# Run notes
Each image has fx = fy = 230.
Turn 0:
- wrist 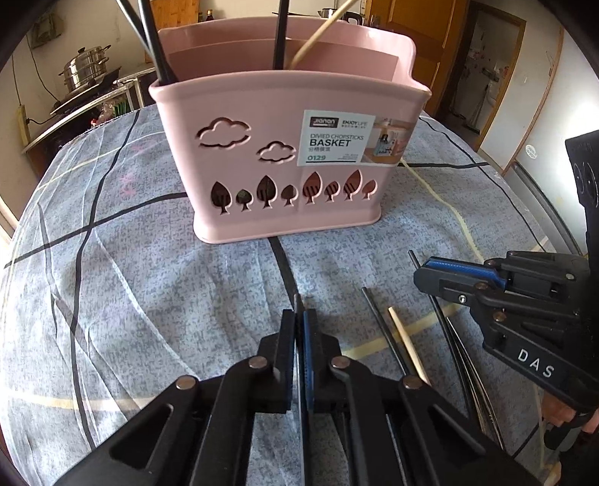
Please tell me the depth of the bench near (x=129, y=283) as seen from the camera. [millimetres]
125 millimeters.

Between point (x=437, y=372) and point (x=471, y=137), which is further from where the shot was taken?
Point (x=471, y=137).

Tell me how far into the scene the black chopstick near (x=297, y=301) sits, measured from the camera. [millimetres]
132 millimeters.

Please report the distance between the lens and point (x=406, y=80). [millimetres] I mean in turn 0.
111 millimeters.

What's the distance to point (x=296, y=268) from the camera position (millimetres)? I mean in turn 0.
145 millimeters.

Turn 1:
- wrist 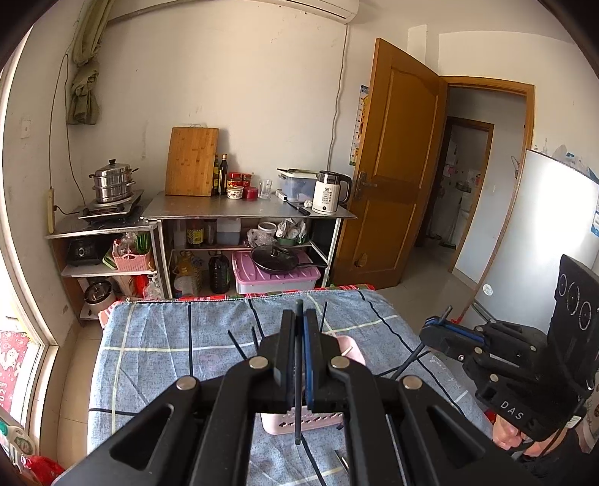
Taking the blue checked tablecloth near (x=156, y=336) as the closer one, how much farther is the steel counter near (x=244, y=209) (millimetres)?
830 millimeters.

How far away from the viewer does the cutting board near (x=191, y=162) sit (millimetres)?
1274 millimeters.

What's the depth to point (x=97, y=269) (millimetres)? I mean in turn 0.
127 millimeters.

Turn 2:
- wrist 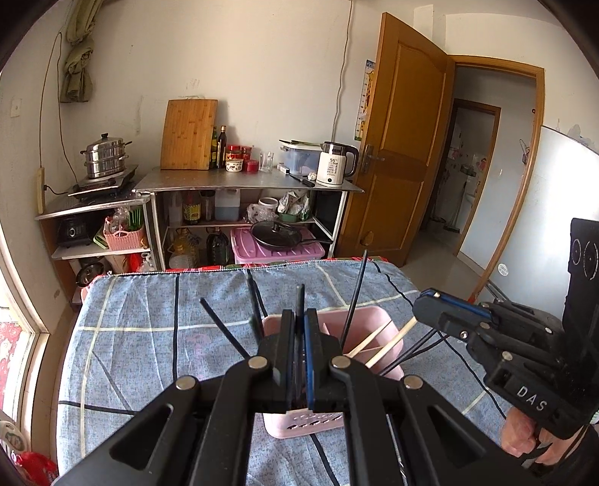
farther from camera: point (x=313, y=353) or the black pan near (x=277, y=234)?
The black pan near (x=277, y=234).

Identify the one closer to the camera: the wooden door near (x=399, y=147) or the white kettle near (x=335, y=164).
The white kettle.

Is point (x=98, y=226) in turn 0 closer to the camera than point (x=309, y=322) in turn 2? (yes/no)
No.

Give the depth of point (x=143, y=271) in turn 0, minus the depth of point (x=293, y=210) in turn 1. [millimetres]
-1204 millimeters.

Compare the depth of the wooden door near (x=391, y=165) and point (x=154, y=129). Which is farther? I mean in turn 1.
The wooden door near (x=391, y=165).

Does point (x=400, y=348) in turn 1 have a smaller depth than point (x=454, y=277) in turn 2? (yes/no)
Yes.

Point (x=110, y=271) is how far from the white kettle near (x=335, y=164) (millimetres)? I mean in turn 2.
1479 millimeters.

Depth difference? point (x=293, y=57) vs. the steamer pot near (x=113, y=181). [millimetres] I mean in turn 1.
331 millimeters.

